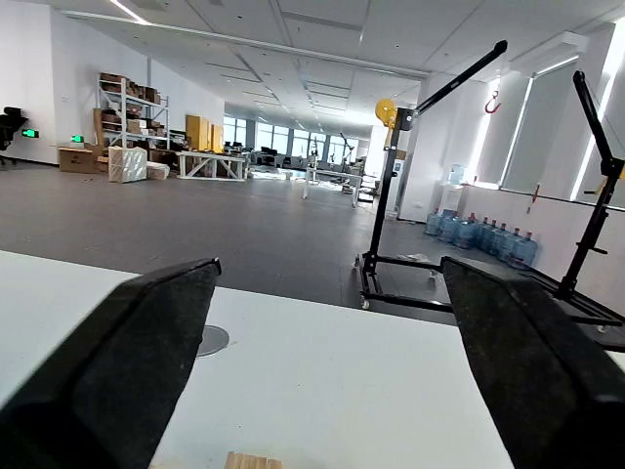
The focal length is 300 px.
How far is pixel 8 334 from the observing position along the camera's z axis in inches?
11.48

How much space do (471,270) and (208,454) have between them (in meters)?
0.226

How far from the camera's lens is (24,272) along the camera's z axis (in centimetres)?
41.0

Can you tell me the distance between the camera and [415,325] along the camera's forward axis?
431 millimetres

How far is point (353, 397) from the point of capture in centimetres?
28.4

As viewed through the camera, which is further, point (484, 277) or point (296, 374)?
point (296, 374)

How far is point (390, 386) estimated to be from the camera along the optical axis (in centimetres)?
30.5

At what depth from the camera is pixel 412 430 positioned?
0.842ft

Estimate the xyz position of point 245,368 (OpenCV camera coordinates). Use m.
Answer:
(-0.075, 0.120, 0.298)

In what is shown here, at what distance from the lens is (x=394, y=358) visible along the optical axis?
35.1cm

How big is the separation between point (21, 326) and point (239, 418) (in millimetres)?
261

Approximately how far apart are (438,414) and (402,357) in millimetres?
83

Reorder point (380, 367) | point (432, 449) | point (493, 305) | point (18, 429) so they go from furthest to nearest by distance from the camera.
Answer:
point (380, 367)
point (432, 449)
point (493, 305)
point (18, 429)

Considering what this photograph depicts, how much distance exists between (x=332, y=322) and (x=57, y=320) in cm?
31.7

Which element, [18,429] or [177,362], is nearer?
[18,429]

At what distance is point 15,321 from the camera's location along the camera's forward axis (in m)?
0.311

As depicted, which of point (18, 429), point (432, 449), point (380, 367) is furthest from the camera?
point (380, 367)

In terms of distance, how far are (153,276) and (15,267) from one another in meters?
0.529

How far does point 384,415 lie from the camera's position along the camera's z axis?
0.878 ft

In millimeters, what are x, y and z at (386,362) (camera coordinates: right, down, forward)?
(76, 130, 341)

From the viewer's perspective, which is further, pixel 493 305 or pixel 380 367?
pixel 380 367

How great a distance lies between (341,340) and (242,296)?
16.3 centimetres

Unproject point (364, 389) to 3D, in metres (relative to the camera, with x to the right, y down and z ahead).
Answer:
(0.044, 0.139, 0.295)
